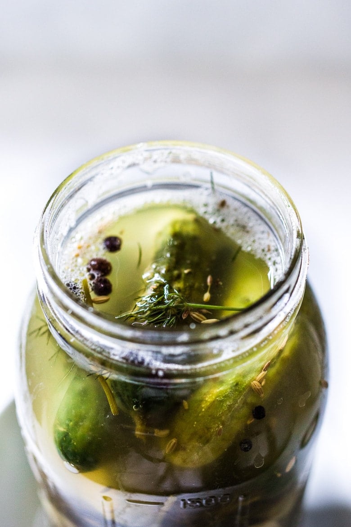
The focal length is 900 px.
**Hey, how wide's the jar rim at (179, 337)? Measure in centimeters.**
Approximately 8.1cm.

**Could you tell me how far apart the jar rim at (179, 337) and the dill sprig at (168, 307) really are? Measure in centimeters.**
Approximately 3.5cm.

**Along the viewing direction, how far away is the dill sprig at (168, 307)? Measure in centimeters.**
Approximately 29.2cm.

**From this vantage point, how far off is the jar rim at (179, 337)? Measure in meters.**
Approximately 0.258m.

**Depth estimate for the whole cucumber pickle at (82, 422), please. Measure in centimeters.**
Approximately 28.0cm.

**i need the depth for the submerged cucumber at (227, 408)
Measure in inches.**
Approximately 10.9in.

